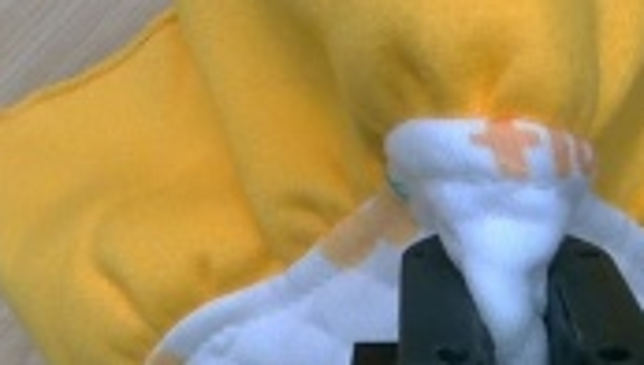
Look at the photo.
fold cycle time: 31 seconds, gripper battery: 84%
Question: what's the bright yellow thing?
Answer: it's a piece of soft, rumpled cloth.

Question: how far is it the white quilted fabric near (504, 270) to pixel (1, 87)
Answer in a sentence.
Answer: My estimate is 8.0 inches.

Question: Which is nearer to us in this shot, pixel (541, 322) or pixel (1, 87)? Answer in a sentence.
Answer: It looks like pixel (541, 322) is nearer.

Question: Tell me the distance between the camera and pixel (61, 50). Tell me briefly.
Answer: Maybe 10.0 inches.

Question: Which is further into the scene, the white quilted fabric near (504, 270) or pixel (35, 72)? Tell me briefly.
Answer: pixel (35, 72)

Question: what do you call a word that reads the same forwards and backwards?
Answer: a palindrome

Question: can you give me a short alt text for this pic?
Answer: gripper pinching a fold of fabric

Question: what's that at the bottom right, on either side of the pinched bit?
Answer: black gripper fingers

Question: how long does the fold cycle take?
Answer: the fold cycle takes 31 seconds.

